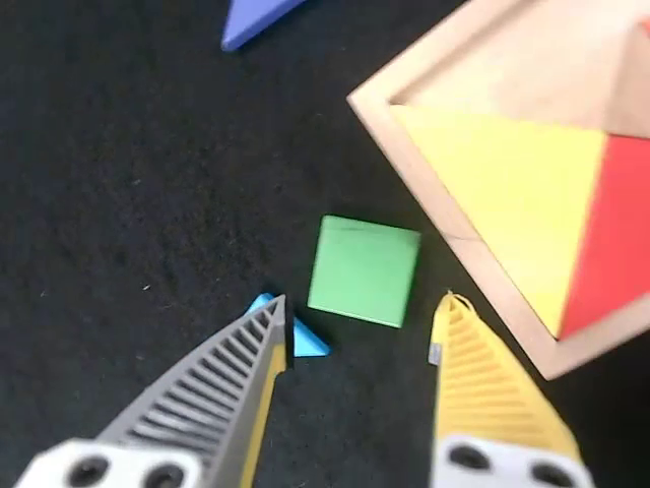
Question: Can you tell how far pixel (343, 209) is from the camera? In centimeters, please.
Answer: Around 17.4 cm

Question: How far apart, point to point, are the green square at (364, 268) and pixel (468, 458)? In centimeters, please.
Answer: Around 9.5 cm

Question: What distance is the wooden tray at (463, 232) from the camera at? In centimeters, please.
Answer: Around 16.0 cm

